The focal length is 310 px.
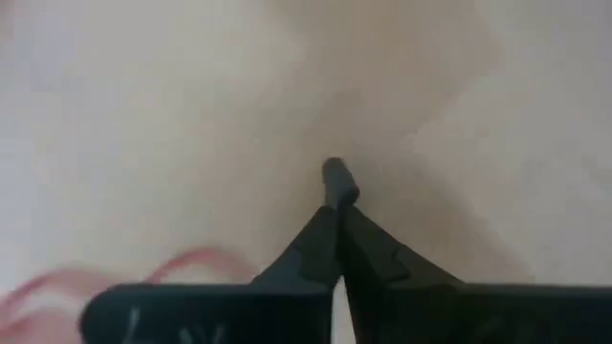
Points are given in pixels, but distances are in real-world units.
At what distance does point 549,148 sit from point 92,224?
0.181 m

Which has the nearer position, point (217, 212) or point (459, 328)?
point (459, 328)

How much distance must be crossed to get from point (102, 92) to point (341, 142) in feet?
0.308

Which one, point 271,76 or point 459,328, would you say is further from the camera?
point 271,76

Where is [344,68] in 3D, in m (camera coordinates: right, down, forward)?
(0.015, -0.038, 0.114)

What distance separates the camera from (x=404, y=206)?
120mm

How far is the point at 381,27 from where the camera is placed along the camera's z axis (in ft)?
0.366

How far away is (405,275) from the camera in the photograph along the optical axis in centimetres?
6.1

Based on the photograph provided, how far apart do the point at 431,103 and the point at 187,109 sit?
9.2 centimetres

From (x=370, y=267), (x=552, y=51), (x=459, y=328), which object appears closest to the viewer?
(x=459, y=328)

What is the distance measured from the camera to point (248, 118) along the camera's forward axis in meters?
0.118

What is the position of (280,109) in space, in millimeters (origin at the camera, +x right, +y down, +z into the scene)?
(-9, -23, 117)

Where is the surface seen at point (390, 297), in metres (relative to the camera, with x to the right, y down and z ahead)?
(0.016, 0.024, 0.058)

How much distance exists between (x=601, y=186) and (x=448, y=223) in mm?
58

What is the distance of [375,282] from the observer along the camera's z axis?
66 millimetres

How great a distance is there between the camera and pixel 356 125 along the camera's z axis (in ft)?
0.382

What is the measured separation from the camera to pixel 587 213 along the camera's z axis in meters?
0.117

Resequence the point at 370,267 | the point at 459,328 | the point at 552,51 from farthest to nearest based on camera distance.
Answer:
the point at 552,51, the point at 370,267, the point at 459,328

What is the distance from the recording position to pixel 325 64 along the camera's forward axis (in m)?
0.114

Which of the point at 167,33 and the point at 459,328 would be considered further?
the point at 167,33

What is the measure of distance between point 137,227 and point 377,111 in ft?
0.346

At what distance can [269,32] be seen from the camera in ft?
0.372

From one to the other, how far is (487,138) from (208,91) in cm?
10.6
